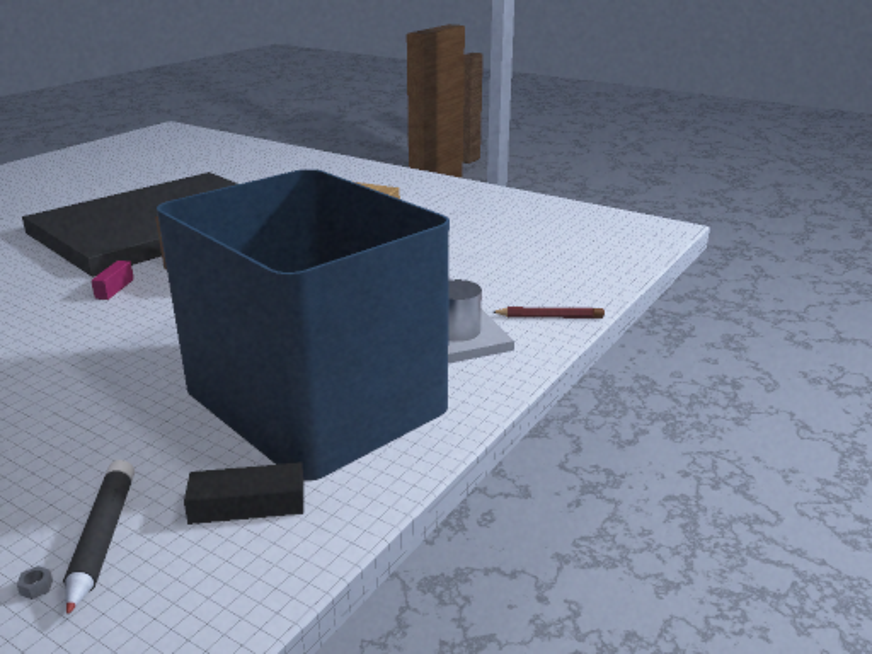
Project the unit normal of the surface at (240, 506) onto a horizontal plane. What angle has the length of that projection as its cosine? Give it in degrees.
0
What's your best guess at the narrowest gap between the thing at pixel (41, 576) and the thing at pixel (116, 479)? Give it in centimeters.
1.1
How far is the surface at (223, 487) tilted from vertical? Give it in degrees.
89
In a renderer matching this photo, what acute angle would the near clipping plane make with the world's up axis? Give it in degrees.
28
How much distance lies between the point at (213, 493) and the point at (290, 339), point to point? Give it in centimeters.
11.0
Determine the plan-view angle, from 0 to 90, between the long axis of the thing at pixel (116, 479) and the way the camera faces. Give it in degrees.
6
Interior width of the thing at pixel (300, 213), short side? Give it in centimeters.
14.0
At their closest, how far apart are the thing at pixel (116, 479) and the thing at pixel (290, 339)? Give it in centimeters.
8.0
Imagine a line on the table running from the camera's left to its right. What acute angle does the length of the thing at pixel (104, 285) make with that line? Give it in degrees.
79
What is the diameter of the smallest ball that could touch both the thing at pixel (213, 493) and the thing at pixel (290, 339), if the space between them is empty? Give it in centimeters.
0.5
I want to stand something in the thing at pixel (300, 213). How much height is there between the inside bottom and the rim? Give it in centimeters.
15.3
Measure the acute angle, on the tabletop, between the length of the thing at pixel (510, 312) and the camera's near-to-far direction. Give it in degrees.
88
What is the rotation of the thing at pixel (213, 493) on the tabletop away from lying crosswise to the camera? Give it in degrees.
8
